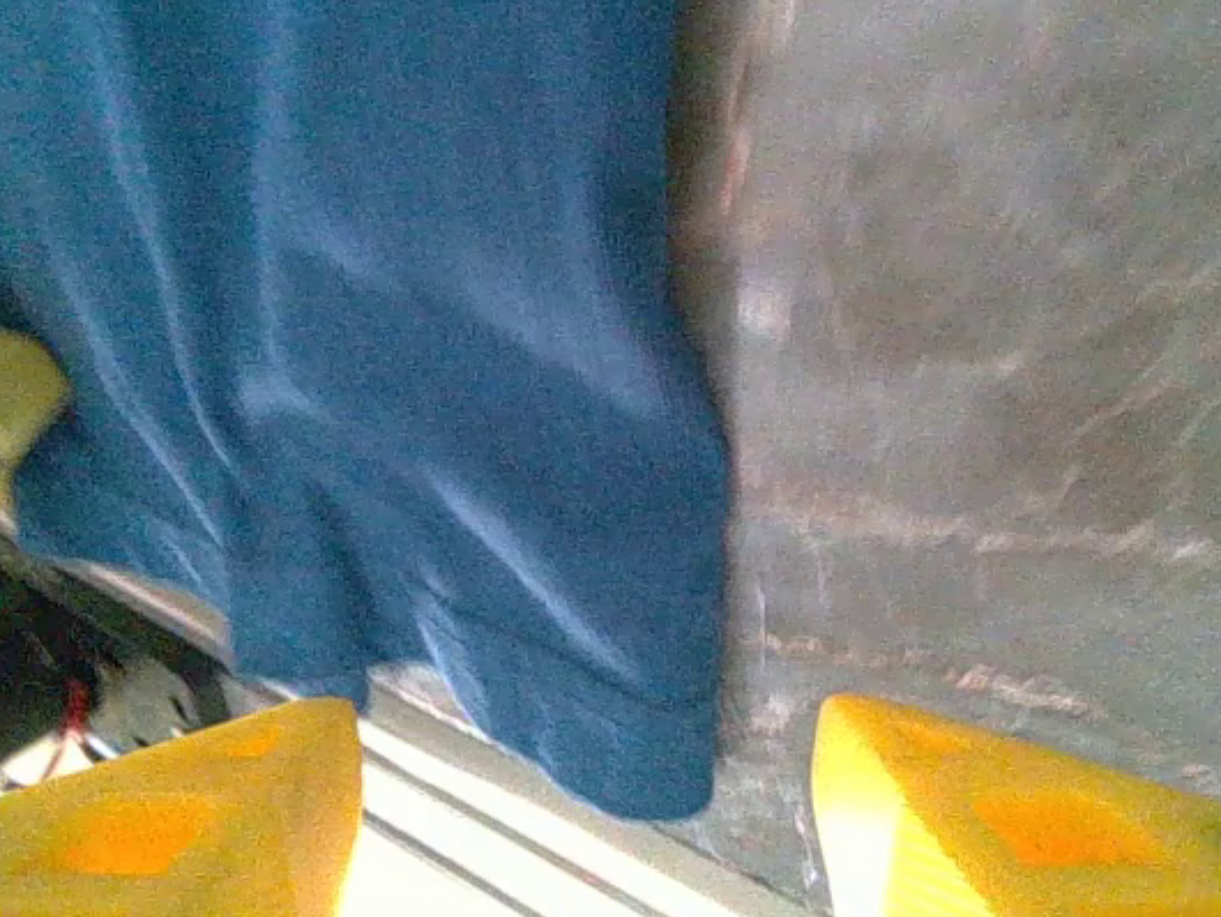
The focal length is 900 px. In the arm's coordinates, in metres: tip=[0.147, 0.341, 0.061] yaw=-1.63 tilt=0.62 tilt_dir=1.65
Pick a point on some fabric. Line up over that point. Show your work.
Fabric: pixel (284, 134)
Going straight down, the gripper lands at: (779, 511)
Error right in the image ≈ -0.078 m
Error up in the image ≈ 0.043 m
Image right, in the arm's axes = (cos(yaw), sin(yaw)) = (cos(-1.63), sin(-1.63)) = (-0.059, -0.998)
Image up, in the arm's axes = (-sin(yaw), cos(yaw)) = (0.998, -0.059)
Move = error right × image right + error up × image up = -0.078 × (-0.059, -0.998) + 0.043 × (0.998, -0.059) = (0.048, 0.075) m
New position = tip + move = (0.147, 0.341) + (0.048, 0.075) = (0.195, 0.416) m
Distance to move = √(0.048² + 0.075²) = 0.089 m
Lined up already (within 0.02 m)? 0.089 ≥ 0.02, so no
